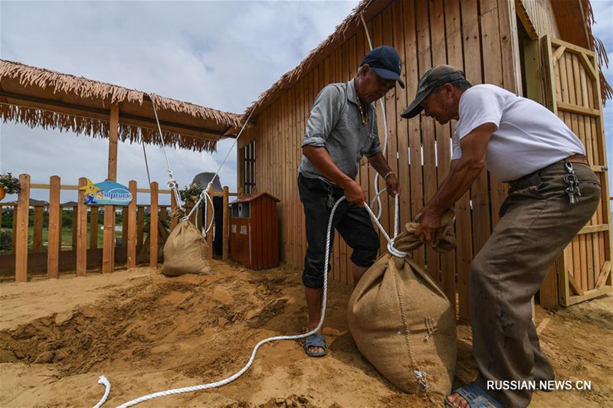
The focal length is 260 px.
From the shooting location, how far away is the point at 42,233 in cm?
415

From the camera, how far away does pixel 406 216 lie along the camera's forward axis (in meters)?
2.38

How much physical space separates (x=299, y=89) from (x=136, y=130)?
3.28 m

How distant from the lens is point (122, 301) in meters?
2.58

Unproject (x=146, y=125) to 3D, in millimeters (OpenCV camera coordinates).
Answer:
(-3004, -1484, 4910)

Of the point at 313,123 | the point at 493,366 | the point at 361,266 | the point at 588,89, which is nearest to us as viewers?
the point at 493,366

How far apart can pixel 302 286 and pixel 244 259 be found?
151 centimetres

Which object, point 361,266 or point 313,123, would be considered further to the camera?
point 361,266

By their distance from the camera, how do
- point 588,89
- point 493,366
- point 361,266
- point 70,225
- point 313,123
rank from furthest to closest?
1. point 70,225
2. point 588,89
3. point 361,266
4. point 313,123
5. point 493,366

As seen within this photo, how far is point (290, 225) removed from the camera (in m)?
4.18

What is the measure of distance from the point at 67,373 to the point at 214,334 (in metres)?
0.82

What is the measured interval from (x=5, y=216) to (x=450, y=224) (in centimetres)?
594

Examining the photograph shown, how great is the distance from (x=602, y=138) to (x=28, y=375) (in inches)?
201

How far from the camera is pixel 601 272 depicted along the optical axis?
2.77 meters

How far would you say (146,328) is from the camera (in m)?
2.08

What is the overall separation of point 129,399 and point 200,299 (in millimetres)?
1404

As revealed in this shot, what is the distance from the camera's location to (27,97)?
155 inches

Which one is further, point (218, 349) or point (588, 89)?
point (588, 89)

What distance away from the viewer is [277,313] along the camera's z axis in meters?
2.27

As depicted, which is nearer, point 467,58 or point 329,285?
point 467,58

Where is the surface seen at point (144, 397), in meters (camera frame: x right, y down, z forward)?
(-0.71, 0.85, 1.15)

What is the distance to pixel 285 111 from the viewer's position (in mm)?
4457

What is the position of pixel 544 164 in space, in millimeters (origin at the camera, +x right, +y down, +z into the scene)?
(1094, -180, 1201)
